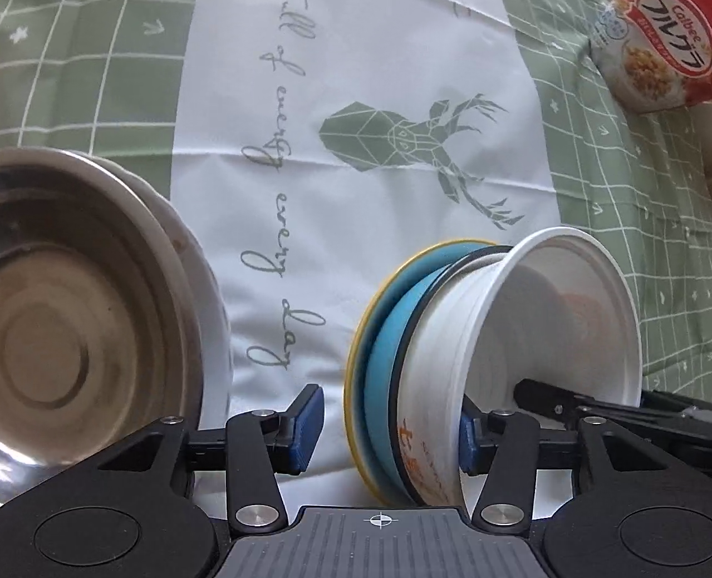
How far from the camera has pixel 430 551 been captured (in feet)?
0.175

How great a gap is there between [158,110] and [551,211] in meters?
0.309

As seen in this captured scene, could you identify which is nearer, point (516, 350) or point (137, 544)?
point (137, 544)

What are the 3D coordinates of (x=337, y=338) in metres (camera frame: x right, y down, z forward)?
(-0.011, 0.028, 0.235)

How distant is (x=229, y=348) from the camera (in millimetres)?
180

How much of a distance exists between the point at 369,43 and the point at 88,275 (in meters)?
0.246

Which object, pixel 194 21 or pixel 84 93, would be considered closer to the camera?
pixel 84 93

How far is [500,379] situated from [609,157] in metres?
0.346

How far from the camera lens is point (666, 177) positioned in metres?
0.458

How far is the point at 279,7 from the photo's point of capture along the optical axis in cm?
24.5

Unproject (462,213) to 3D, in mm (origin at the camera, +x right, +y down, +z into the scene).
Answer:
(75, -54, 284)

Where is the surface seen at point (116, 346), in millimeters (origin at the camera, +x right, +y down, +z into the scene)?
(-122, 28, 185)

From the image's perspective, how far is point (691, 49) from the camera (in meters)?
0.335

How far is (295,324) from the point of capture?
228 millimetres

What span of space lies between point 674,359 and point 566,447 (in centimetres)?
48.1

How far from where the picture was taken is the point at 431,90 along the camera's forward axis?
289 mm

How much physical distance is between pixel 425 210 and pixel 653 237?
34.0 centimetres

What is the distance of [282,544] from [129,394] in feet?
0.547

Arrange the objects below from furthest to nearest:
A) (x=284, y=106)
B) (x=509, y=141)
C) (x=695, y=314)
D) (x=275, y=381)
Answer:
(x=695, y=314), (x=509, y=141), (x=284, y=106), (x=275, y=381)

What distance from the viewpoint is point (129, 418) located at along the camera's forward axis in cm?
18.3

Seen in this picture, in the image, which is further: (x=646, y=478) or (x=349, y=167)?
(x=349, y=167)

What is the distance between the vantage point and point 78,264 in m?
0.178

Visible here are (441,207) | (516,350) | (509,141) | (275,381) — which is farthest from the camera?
(509,141)
